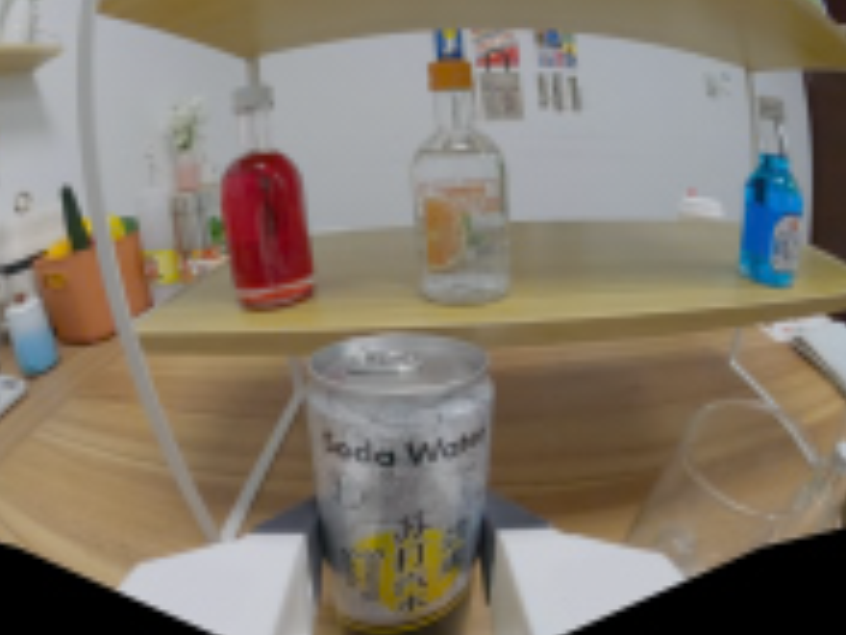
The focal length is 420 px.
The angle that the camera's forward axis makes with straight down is 67°.
